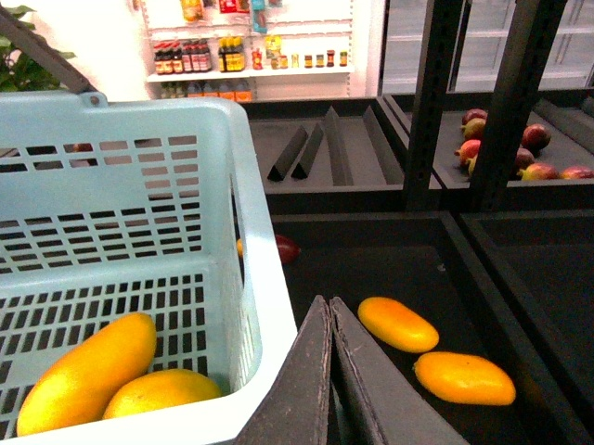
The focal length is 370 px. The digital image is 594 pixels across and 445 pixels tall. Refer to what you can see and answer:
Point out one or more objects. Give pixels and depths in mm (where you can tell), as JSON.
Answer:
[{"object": "red fruit", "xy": [286, 248]}, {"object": "black tray", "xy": [371, 269]}, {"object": "mango", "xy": [88, 372], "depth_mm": 292}]

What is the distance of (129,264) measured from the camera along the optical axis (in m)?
0.421

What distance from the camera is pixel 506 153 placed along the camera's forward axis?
0.716m

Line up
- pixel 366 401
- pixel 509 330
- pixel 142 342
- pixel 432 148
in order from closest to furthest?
1. pixel 366 401
2. pixel 142 342
3. pixel 509 330
4. pixel 432 148

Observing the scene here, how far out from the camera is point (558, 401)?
436mm

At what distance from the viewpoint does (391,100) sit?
4.481 ft

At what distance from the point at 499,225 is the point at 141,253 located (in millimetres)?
684

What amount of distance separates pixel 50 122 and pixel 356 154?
0.938 meters

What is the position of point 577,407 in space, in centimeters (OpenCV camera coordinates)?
(34.2, 22.1, 44.8)

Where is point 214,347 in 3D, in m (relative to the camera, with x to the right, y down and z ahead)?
(-0.080, 0.117, 0.359)

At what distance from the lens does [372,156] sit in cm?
114.3

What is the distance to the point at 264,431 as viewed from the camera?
58mm

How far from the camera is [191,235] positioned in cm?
41.5

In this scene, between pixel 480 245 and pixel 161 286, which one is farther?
pixel 480 245

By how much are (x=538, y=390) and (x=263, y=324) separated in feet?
1.460

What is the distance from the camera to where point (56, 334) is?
1.219 feet

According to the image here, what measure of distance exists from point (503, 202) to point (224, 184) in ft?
2.354
